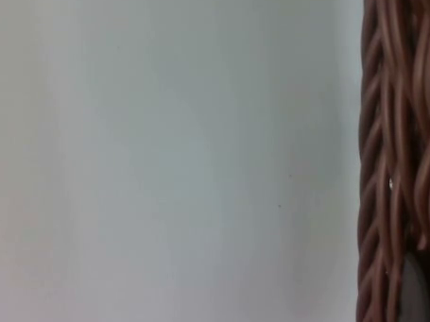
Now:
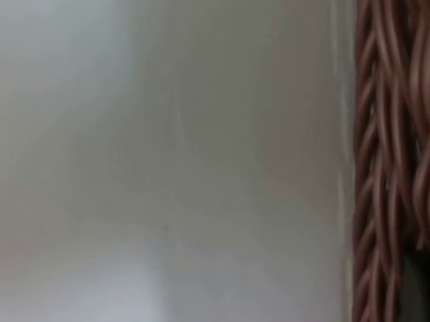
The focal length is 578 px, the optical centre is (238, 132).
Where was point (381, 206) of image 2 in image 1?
moved
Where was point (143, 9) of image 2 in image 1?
out of view
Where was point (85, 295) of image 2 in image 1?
out of view
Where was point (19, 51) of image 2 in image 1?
out of view
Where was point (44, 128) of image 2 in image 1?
out of view
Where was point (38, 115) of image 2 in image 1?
out of view
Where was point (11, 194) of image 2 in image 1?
out of view
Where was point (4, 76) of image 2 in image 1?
out of view
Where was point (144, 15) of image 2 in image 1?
out of view
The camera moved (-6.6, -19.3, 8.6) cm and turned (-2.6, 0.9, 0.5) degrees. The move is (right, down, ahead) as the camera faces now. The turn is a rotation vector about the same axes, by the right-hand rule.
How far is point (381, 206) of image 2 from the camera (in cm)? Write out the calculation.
Same point in image 1: it moved, so can't triangulate
Depth by eye: about 13.2 cm
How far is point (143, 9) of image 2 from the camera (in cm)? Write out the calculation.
Same point in image 1: out of view, so can't triangulate
Depth by eye: about 12.3 cm
